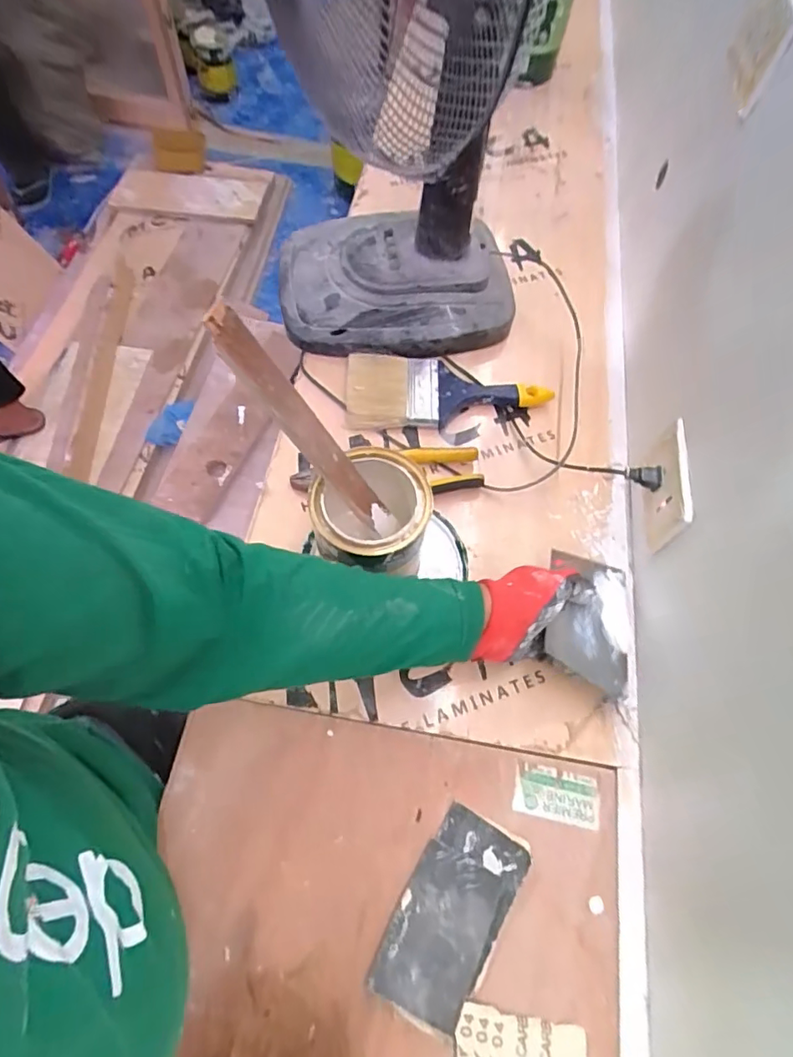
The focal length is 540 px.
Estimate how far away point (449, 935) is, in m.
0.44
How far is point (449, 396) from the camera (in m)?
0.66
